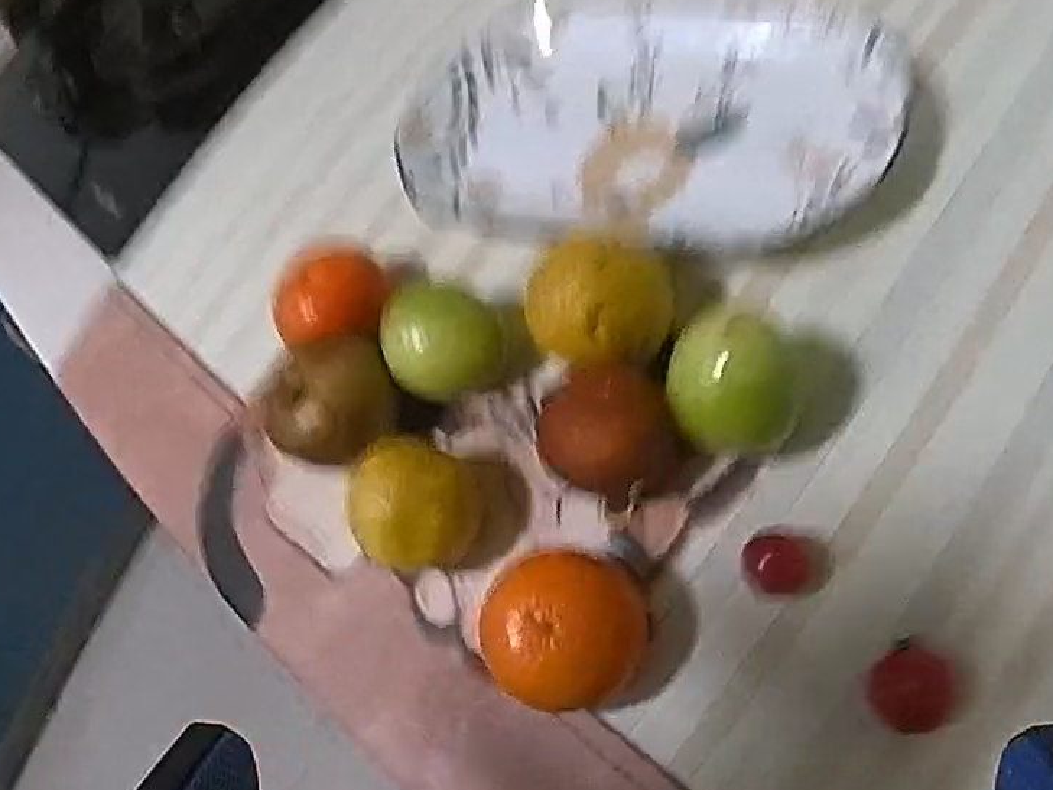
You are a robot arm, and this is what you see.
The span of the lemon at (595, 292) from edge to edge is 6 cm.
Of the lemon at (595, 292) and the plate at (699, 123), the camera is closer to the lemon.
